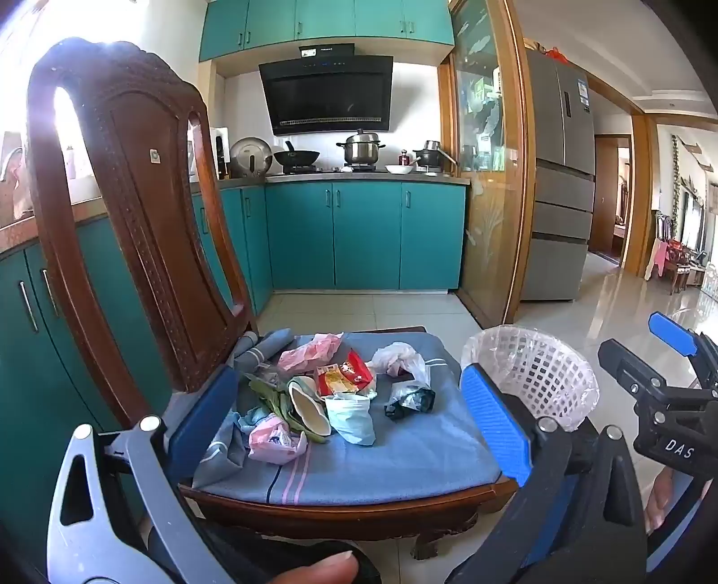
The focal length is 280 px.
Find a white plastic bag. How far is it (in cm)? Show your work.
Position in the image: (400, 360)
Opposite edges: (373, 354), (426, 367)
Apparent size = sqrt((426 - 373)^2 + (367 - 354)^2) = 55 px
Physical size: about 9.3 cm
Distance = focal length * physical size / apparent size = 280 * 9.3 / 55 = 47.3 cm
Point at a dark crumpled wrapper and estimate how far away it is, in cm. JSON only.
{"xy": [411, 400], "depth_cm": 36.6}
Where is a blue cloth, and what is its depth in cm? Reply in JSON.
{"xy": [382, 463], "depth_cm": 30.3}
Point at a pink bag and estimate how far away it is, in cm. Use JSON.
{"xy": [310, 355], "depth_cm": 45.9}
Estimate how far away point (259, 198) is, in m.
1.495
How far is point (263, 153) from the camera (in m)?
1.684
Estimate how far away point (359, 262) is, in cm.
174.7
